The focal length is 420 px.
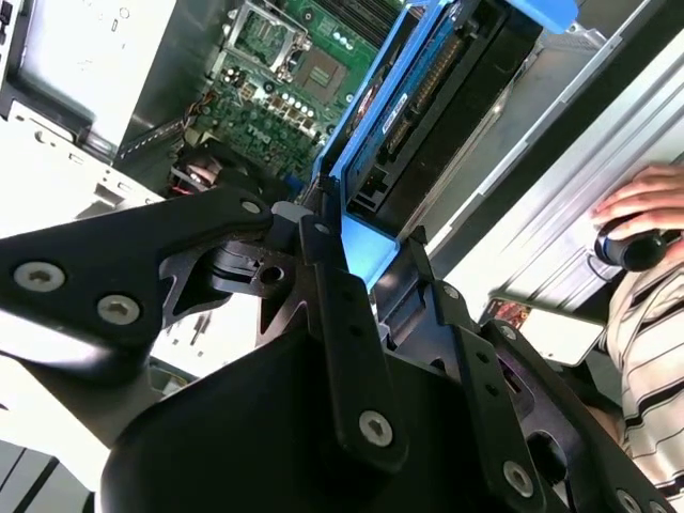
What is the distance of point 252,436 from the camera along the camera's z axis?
6.2 centimetres

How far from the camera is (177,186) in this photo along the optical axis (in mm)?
321

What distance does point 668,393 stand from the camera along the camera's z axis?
2.069 ft

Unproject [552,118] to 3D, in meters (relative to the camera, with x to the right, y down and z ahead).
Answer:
(0.137, -0.088, 0.271)

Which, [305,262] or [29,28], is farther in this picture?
[29,28]

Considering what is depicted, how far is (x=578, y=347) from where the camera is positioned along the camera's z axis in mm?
565

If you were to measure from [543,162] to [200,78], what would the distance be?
1.038 ft

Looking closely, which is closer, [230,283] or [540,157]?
[230,283]

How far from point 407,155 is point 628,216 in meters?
0.414

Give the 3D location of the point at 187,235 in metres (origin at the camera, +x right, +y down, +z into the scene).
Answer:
(-0.032, -0.004, 0.088)

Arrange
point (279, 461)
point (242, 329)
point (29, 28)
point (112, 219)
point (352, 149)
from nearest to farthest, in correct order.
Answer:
point (279, 461)
point (112, 219)
point (352, 149)
point (29, 28)
point (242, 329)

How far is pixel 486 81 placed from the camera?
0.130 metres

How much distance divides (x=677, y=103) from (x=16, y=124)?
579 mm

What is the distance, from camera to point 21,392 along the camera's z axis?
63mm

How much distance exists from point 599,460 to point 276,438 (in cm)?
6.7

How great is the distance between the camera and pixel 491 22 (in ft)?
0.404

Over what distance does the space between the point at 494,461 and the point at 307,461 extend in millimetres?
32

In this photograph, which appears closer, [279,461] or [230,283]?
[279,461]

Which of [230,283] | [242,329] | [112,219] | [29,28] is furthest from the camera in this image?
[242,329]

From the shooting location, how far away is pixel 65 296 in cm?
6.4

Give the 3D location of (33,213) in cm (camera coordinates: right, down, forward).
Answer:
(-38.5, -5.2, 52.6)

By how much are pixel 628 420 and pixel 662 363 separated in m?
0.132

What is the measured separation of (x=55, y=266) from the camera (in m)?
0.067
